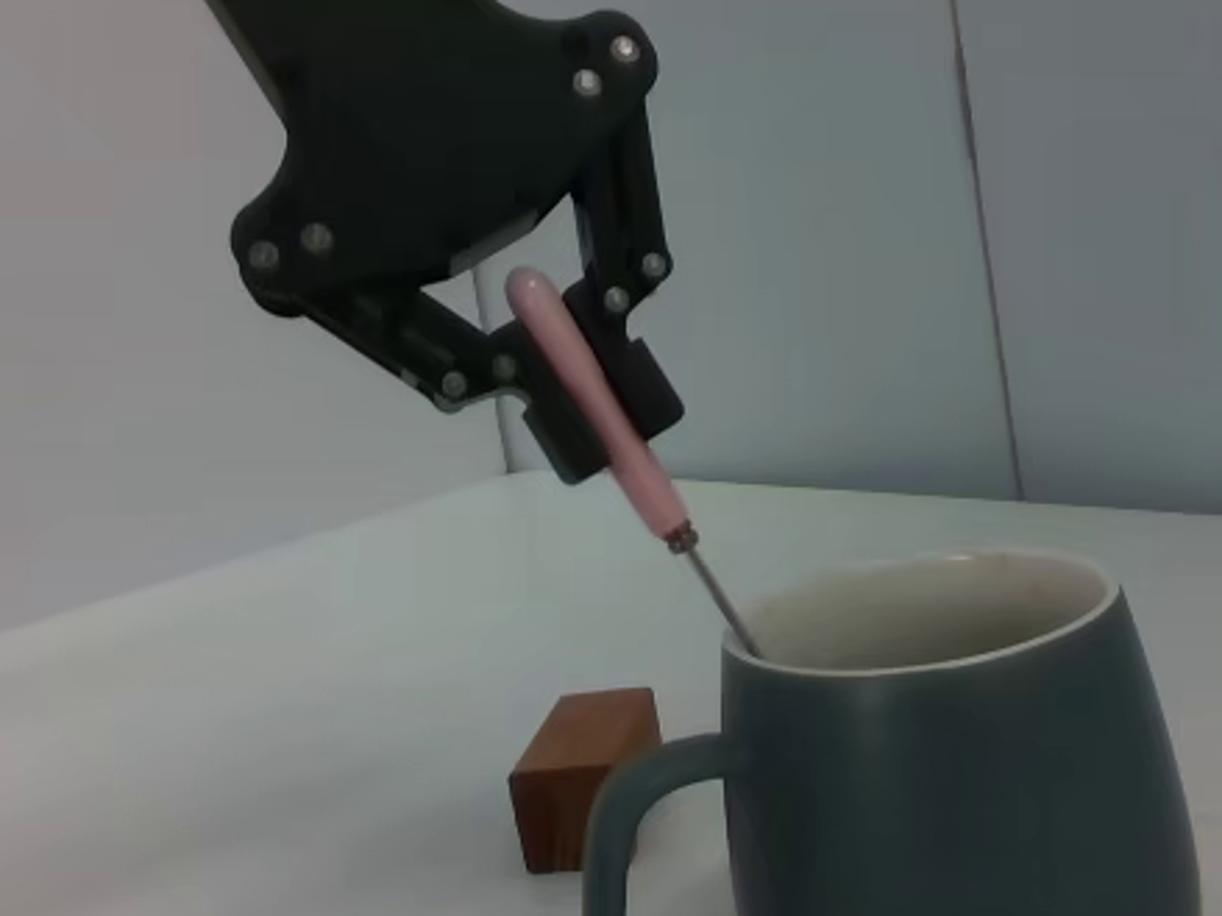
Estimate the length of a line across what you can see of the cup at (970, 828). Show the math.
Real size ≈ 12.1 cm
Edges: (586, 873), (1184, 804)
Apparent size = √((1184 - 586)² + (873 - 804)²) = 602 px
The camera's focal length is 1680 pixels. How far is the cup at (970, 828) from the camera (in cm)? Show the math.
Distance from the camera = focal length · real size / apparent size = 1680 · 12.1 / 602 = 33.8 cm
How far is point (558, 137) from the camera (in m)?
0.341
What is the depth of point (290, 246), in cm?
33.5
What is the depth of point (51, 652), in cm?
83.9
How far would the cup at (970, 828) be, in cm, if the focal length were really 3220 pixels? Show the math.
Distance from the camera = focal length · real size / apparent size = 3220 · 12.1 / 602 = 64.7 cm
